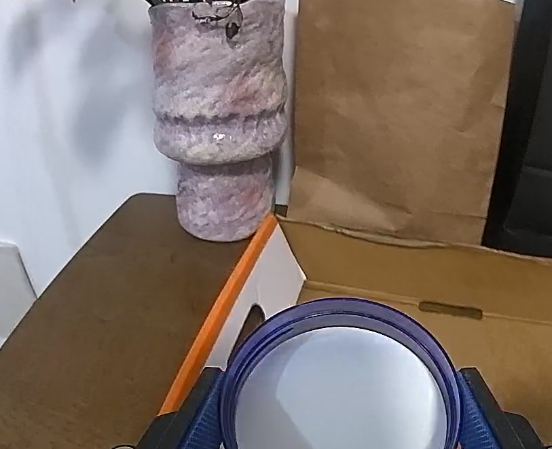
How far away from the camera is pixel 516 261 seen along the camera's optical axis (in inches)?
11.53

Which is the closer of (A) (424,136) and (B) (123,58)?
(A) (424,136)

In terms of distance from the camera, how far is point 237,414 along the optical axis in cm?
10.5

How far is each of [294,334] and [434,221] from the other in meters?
0.31

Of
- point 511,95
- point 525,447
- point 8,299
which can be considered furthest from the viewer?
point 8,299

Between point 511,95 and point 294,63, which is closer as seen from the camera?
point 511,95

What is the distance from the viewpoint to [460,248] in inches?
11.98

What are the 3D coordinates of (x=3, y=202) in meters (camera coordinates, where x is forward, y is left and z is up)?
(0.653, 0.506, 0.052)

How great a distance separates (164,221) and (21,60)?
1.144 ft

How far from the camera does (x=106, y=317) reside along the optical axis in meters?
0.34

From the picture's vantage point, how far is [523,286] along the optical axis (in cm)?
30.2

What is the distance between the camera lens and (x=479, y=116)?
33.9cm

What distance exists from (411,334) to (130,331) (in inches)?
10.78

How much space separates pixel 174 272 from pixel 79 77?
312 mm

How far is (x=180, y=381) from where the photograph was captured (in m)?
0.20

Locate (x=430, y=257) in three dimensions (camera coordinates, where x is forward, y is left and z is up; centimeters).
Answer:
(31.6, -12.2, -2.5)

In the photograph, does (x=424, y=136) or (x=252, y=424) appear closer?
(x=252, y=424)

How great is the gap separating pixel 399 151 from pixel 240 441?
0.33 metres

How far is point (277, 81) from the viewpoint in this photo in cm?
36.2

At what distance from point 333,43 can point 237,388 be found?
1.112 ft

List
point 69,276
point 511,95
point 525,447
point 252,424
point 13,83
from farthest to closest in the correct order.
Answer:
1. point 13,83
2. point 69,276
3. point 511,95
4. point 252,424
5. point 525,447

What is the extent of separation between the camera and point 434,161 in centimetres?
36.6

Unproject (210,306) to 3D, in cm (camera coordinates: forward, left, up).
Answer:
(35.0, 5.6, -6.9)
